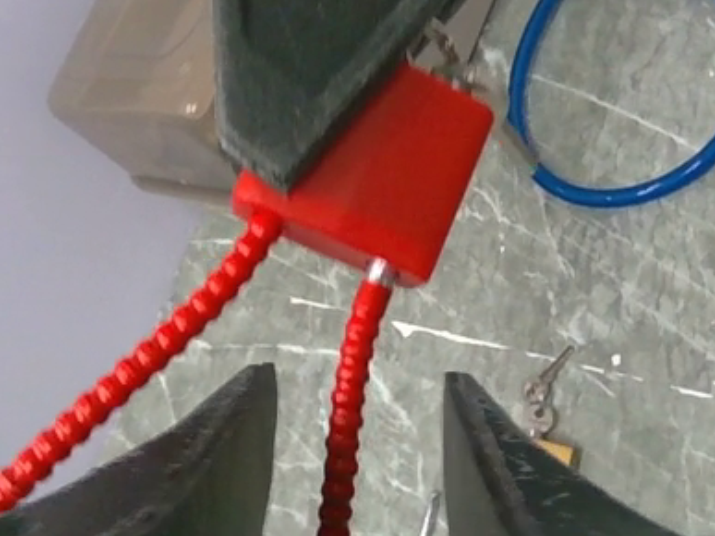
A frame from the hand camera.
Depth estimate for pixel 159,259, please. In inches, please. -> 30.1 in or so.
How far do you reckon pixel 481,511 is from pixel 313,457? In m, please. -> Approximately 0.522 m.
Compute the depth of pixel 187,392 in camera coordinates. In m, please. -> I'd estimate 0.702 m.
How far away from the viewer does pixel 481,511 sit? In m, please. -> It's 0.086 m away.
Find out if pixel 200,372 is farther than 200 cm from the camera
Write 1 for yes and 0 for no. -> 0
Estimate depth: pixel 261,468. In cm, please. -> The camera is 12.9 cm from pixel 261,468.
